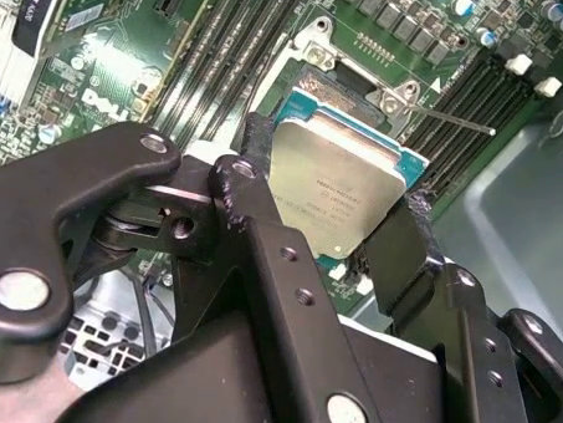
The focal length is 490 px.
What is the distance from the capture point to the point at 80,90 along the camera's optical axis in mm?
259

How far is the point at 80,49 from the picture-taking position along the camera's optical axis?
24.9 centimetres

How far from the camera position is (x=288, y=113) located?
0.149 metres

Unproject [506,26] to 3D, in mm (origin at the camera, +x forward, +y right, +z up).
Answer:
(234, 110, 90)

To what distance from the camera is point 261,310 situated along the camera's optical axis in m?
0.076

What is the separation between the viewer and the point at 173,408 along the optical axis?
61mm

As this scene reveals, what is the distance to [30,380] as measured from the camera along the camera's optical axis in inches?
2.50

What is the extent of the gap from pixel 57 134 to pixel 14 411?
240mm

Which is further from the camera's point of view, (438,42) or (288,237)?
(438,42)

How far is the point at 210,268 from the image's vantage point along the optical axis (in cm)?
10.1

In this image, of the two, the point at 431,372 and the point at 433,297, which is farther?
the point at 433,297

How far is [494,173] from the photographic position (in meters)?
0.270

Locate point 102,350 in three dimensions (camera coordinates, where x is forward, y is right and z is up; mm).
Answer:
(337, -121, -94)

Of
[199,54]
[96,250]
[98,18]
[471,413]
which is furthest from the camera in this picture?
[199,54]

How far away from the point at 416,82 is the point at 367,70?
1.04 inches

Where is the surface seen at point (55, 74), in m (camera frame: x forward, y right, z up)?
(0.255, -0.117, 0.071)

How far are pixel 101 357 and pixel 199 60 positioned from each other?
8.30 inches

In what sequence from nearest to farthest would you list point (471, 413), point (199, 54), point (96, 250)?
point (471, 413) < point (96, 250) < point (199, 54)

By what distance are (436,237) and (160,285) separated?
6.82 inches

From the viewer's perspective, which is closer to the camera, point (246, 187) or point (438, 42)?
point (246, 187)

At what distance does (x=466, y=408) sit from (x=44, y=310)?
6.4 centimetres

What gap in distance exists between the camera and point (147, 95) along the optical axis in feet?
0.849

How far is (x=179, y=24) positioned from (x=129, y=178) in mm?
173
